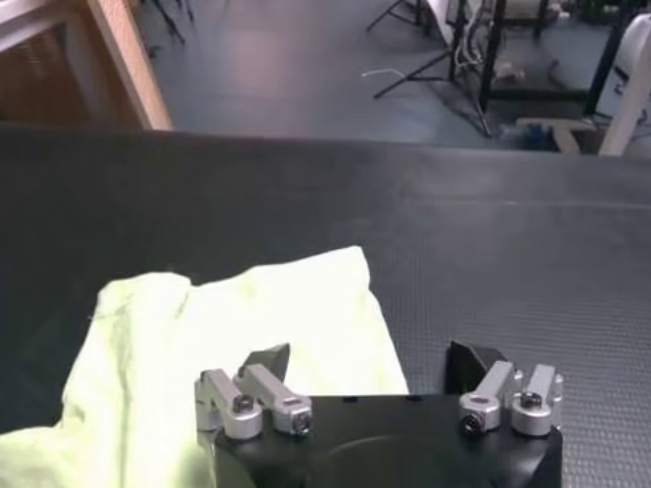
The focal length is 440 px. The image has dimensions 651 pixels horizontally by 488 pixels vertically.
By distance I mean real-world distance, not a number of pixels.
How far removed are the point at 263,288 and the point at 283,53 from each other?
2.70m

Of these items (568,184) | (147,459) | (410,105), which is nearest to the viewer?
(147,459)

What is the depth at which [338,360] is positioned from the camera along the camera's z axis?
0.22m

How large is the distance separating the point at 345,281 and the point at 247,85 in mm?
2330

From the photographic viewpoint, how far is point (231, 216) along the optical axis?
31.2 cm

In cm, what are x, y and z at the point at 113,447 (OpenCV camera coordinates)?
(-9.4, 9.0, 19.7)

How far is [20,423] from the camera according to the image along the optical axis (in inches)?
8.40

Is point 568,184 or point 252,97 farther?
point 252,97

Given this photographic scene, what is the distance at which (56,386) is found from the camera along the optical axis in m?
0.23

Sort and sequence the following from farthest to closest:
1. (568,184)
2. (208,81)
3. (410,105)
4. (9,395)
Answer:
(208,81) > (410,105) > (568,184) > (9,395)

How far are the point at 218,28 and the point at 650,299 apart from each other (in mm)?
3332

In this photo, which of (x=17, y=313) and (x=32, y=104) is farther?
(x=32, y=104)

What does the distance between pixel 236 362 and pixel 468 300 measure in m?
0.14

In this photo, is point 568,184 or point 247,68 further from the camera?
point 247,68

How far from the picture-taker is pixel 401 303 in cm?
24.7

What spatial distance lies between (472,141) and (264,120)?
964mm

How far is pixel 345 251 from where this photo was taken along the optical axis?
0.27m

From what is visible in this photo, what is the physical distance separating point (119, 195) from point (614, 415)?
34.4 cm

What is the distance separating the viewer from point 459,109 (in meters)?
2.03

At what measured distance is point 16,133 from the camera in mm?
418

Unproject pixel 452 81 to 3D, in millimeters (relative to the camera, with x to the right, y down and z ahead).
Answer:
(636, -809, 2145)

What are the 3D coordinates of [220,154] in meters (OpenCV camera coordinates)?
(-0.086, -0.074, 0.369)

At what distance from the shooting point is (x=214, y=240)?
0.29m
